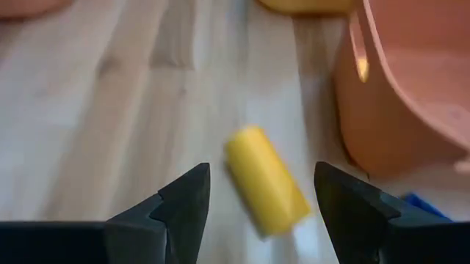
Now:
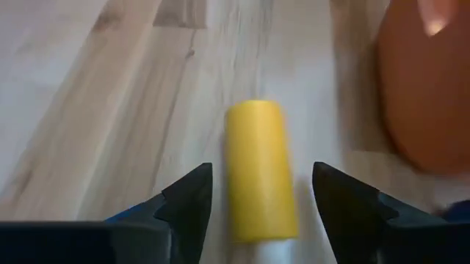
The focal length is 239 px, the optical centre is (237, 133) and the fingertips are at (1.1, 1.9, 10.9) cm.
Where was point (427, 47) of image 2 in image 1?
[362, 89]
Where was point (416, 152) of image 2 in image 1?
[364, 162]
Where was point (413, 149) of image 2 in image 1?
[362, 161]
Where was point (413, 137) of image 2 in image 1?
[360, 151]
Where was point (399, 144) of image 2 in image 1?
[353, 157]
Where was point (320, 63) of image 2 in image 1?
[288, 90]
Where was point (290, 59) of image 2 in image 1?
[264, 89]
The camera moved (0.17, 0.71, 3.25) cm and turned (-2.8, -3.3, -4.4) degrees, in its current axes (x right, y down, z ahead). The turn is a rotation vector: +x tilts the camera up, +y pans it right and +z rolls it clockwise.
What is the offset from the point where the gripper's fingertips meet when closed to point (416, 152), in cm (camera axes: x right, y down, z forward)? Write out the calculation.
Same point in image 1: (364, 162)
Lens distortion: small
With the camera's turn undone = (364, 162) rotated by (2.8, 3.3, 4.4) degrees = (379, 161)
Disparity in x = 379 − 416 = -37 px
Pixels from centre = 379 − 237 = 142 px
Depth = (focal length × move right − pixels from centre × move ahead) / disparity = (239 × 0.17 − 142 × 3.25) / (-37) = (40.63 − 461.5) / (-37) = -420.87 / (-37) = 11.4 cm
Right of the camera ≈ 8.7 cm
Down from the camera ≈ 0.9 cm
From the fingertips = (right, down, depth) − fingertips = (8.7, 0.9, 11.4) − (1.1, 1.9, 10.9) = (7.6, -1.0, 0.5) cm
Would the fingertips close on that exact spot? no
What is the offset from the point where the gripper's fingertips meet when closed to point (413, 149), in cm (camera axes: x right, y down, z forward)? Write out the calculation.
Same point in image 1: (362, 161)
Lens distortion: small
With the camera's turn undone = (362, 161) rotated by (2.8, 3.3, 4.4) degrees = (377, 160)
Disparity in x = 377 − 413 = -36 px
Pixels from centre = 377 − 237 = 140 px
Depth = (focal length × move right − pixels from centre × move ahead) / disparity = (239 × 0.17 − 140 × 3.25) / (-36) = (40.63 − 455) / (-36) = -414.37 / (-36) = 11.5 cm
Right of the camera = (x − centre x) × depth / focal length = (413 − 237) × 11.5 / 239 = 8.5 cm
Down from the camera = (y − centre y) × depth / focal length = (149 − 133) × 11.5 / 239 = 0.8 cm
From the fingertips = (right, down, depth) − fingertips = (8.5, 0.8, 11.5) − (1.1, 1.9, 10.9) = (7.4, -1.1, 0.6) cm
Would the fingertips close on that exact spot? no
